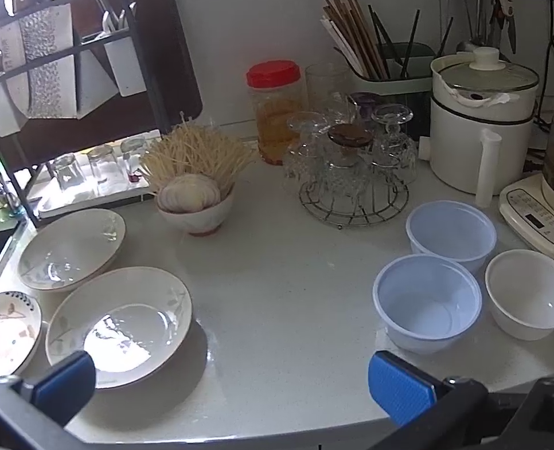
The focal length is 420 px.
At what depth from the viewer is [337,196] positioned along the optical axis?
612 millimetres

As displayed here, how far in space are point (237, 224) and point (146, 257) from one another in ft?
0.473

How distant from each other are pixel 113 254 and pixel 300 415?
1.110 feet

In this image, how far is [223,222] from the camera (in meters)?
0.641

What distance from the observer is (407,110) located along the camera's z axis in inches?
22.79

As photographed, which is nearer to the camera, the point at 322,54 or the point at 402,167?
the point at 402,167

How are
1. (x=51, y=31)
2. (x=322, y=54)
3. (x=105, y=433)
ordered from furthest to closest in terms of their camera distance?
(x=322, y=54), (x=51, y=31), (x=105, y=433)

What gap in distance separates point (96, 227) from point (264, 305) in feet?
1.062

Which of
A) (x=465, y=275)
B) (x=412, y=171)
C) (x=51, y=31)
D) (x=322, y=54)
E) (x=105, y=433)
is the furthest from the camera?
(x=322, y=54)

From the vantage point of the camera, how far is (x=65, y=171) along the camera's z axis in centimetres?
72.8

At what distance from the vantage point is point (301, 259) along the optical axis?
558mm

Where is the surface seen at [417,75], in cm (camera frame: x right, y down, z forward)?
(24.9, -26.1, 68.3)

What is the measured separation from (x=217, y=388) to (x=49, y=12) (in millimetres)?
556

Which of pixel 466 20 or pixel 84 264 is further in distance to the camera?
pixel 466 20

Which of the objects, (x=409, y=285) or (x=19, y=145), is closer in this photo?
(x=409, y=285)

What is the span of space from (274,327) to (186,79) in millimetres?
449

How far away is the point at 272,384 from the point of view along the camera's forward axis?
415 mm

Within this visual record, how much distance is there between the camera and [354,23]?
25.05 inches

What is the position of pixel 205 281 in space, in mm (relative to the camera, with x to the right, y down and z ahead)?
(-93, 73, 547)

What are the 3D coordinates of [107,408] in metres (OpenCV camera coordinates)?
(-0.180, 0.198, 0.401)

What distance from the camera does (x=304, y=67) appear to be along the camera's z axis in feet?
2.467

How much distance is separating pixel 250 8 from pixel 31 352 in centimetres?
64.4

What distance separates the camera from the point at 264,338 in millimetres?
463
